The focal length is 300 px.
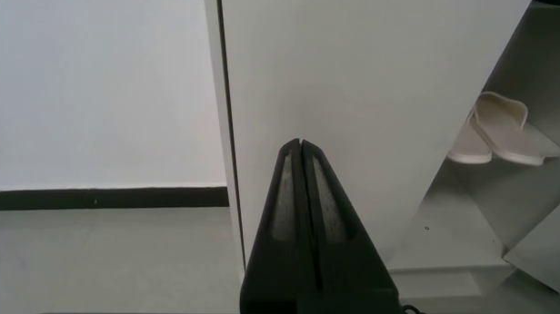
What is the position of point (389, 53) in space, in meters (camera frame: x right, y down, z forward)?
(0.102, -0.097, 0.281)

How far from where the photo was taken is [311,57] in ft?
0.91

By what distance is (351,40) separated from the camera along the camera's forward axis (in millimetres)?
271

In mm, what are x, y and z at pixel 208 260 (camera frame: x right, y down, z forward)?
(-178, 258, 731)

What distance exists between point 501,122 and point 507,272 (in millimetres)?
331

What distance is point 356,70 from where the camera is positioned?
0.29m

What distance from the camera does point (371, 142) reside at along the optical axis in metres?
0.35

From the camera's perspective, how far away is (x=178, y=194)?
0.81 metres

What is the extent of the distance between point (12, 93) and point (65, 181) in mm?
256

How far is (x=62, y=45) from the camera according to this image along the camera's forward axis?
1.836 ft

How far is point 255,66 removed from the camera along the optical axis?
0.28 metres

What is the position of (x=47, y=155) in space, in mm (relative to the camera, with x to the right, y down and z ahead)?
(-573, -3, 721)

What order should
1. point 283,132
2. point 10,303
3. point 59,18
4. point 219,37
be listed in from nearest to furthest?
point 219,37
point 283,132
point 59,18
point 10,303

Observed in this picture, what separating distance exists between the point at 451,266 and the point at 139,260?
702mm

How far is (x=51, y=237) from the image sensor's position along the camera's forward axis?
30.02 inches

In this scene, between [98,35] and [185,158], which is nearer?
[98,35]

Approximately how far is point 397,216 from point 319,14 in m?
0.32

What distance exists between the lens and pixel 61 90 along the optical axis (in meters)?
0.61

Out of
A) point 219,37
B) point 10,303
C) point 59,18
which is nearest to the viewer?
point 219,37

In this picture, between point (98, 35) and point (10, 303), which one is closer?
point (98, 35)

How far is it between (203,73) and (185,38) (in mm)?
74

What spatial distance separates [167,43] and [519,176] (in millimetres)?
726
